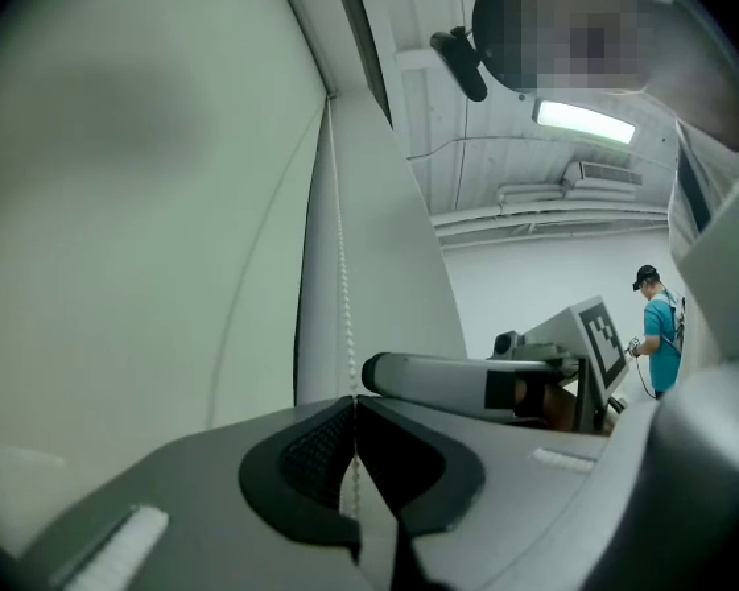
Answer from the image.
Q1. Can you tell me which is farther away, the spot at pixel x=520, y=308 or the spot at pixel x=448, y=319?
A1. I'd go with the spot at pixel x=520, y=308.

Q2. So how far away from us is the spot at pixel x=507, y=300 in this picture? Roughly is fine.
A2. Maybe 1.8 metres.

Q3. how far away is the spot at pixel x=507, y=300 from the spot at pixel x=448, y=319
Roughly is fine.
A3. It's about 2.0 metres.

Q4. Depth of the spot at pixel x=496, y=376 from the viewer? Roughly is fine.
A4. I'd estimate 0.1 metres.

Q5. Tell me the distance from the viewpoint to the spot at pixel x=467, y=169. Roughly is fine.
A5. About 1.6 metres.

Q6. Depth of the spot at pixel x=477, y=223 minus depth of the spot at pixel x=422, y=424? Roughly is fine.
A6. It's 1.7 metres farther away.

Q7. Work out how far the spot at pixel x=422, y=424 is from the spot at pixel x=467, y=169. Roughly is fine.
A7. I get 2.1 metres.

